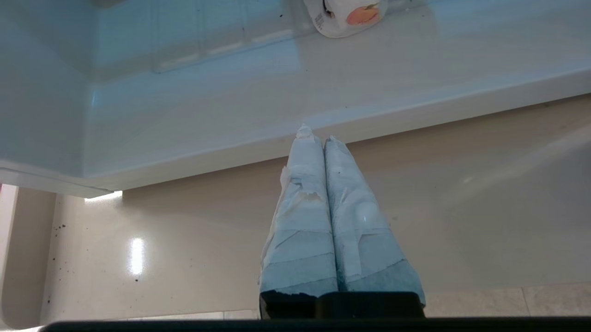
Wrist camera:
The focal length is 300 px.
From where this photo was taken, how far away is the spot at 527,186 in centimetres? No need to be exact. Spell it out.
eighteen centimetres
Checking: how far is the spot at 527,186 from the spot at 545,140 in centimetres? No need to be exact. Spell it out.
three centimetres
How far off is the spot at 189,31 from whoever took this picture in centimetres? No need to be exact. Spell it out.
nineteen centimetres
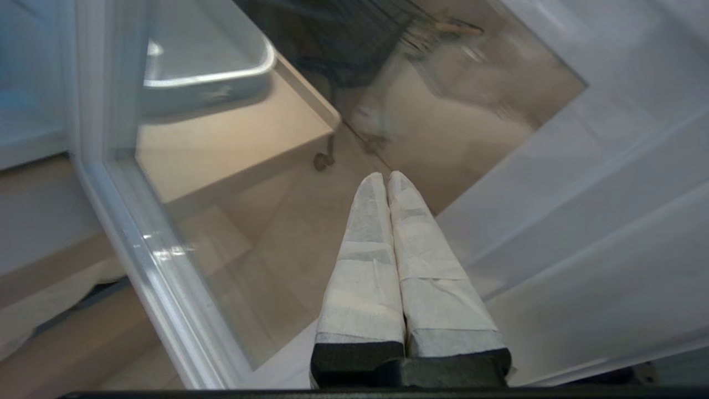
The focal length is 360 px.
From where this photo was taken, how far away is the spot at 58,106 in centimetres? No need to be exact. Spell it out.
thirty-six centimetres
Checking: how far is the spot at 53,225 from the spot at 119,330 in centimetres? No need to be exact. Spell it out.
fifty centimetres
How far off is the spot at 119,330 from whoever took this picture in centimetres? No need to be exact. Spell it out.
seventy-eight centimetres
